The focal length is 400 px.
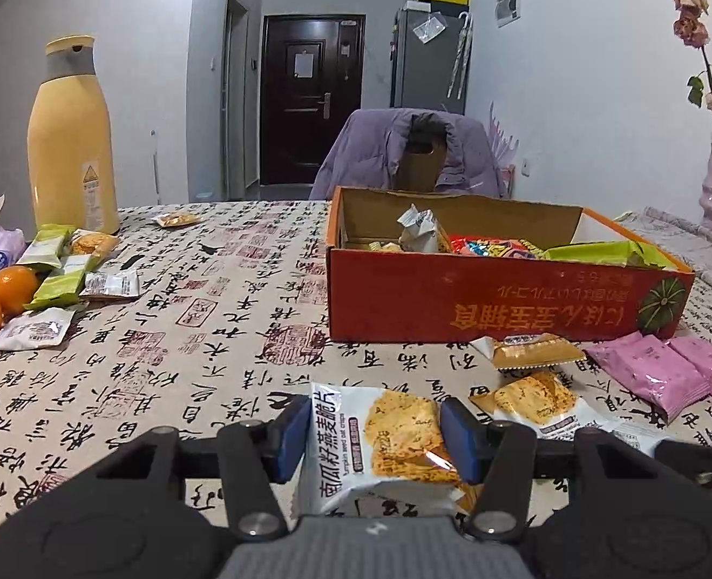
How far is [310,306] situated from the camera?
1.129 feet

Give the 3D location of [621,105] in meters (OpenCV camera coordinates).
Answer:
(0.892, -0.645, 1.055)

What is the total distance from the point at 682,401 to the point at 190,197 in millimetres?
2947

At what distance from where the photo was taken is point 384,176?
120.3 centimetres

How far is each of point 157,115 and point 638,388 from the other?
2.94 metres

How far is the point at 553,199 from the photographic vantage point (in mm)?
1605

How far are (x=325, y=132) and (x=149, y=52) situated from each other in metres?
2.64

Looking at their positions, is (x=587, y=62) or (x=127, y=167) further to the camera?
(x=127, y=167)

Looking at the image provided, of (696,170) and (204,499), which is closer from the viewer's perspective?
(204,499)

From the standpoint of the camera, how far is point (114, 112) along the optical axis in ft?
7.56

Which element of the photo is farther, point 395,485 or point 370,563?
point 395,485

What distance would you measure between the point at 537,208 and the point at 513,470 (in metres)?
0.47

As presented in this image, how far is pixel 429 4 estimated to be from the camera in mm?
2532

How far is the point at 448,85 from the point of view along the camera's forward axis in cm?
280.2

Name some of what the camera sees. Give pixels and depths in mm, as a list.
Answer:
- tall yellow flask (72, 142): 427 mm
- crumpled silver wrapper (420, 228): 307 mm
- red cardboard box (490, 304): 280 mm
- white oat crisp packet (382, 450): 129 mm
- green packet (603, 253): 296 mm
- worktop (193, 336): 291 mm

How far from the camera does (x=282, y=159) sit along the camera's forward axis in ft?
15.23

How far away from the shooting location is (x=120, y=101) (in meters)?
2.28

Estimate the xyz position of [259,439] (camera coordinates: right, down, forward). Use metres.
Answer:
(-0.027, 0.041, 0.105)
